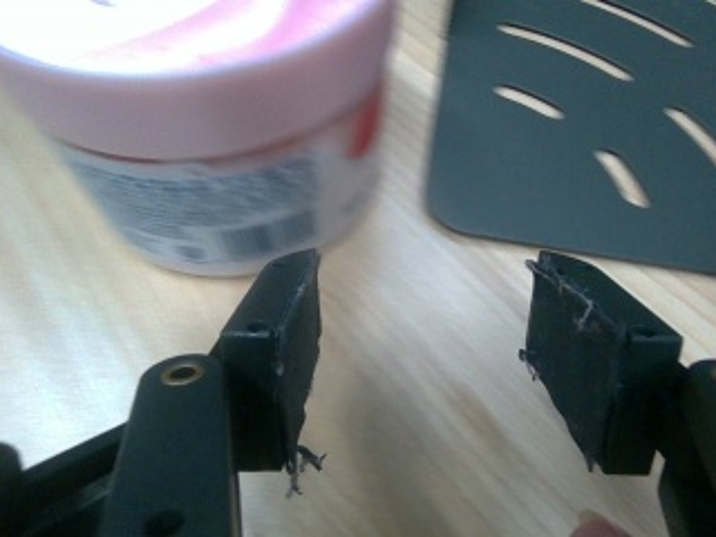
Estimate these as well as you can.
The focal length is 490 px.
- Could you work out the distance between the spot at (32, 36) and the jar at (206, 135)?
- Around 3.3 cm
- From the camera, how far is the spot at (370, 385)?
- Around 12.6 cm
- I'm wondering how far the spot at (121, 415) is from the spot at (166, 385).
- Around 6.8 cm
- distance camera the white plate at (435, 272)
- Can't see any white plate
